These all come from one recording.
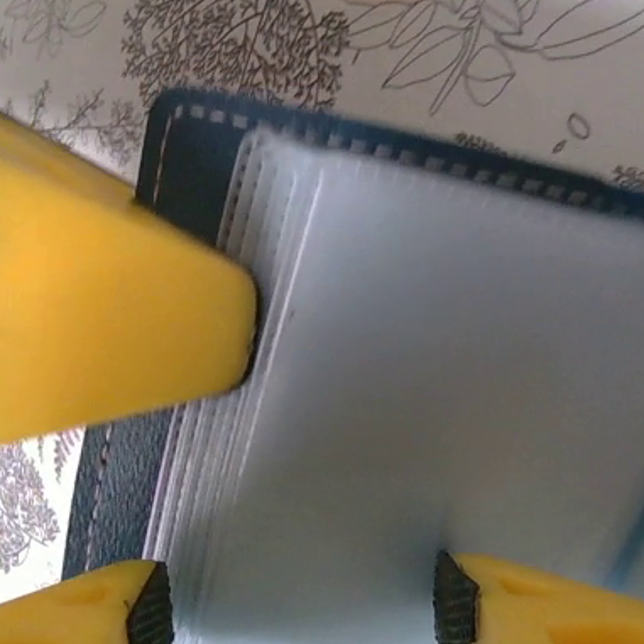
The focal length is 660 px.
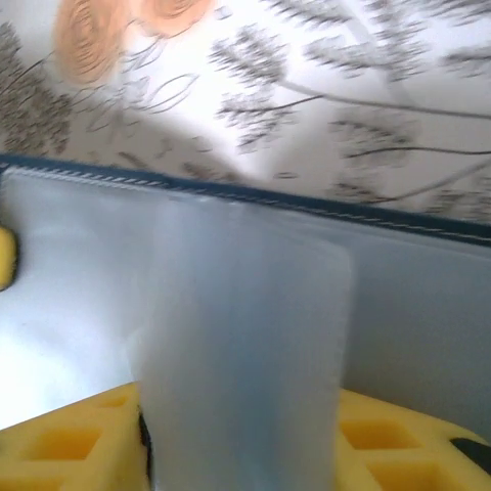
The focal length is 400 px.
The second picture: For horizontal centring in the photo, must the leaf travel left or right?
Right
